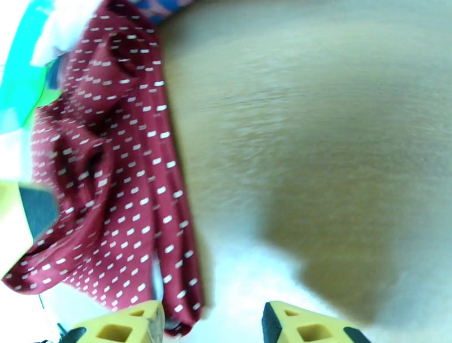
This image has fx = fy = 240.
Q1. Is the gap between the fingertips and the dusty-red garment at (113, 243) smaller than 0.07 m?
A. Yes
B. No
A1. B

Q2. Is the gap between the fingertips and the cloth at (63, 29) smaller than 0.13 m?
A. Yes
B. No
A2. B

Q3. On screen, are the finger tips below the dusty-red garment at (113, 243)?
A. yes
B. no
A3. A

